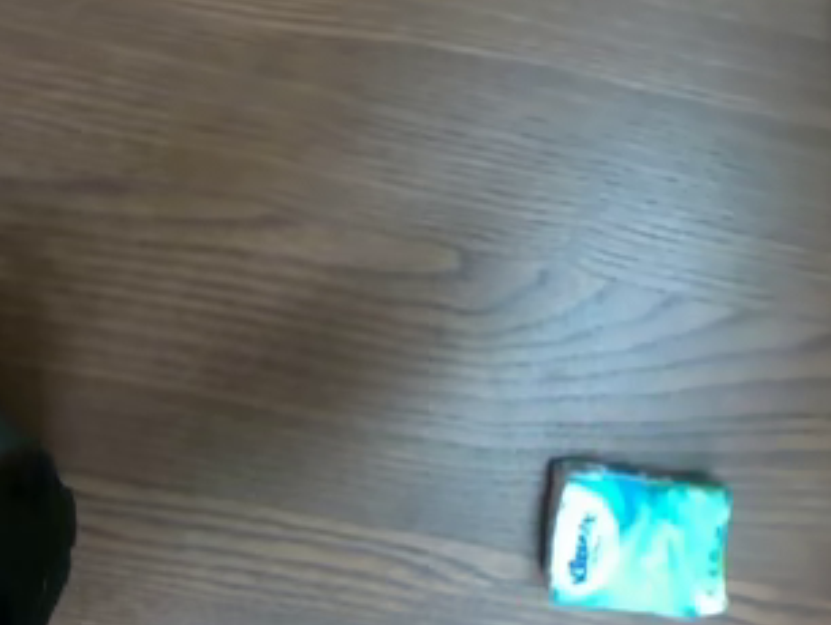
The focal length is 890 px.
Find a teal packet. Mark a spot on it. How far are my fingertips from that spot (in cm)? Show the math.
Where the fingertips would meet: at (511, 502), depth: about 9.5 cm
Teal packet: at (639, 533), depth: about 36.3 cm
Ahead = object depth - fingertip depth = 36.3 - 9.5 = 26.8 cm
Right of the fingertips: about 5.0 cm
Down from the fingertips: about 10.8 cm
Distance = sqrt(ahead^2 + right^2 + down^2) = sqrt(26.8^2 + 5.0^2 + 10.8^2) = 29.3 cm
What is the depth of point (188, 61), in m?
0.386
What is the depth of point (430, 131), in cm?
39.5
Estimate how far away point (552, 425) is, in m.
0.388
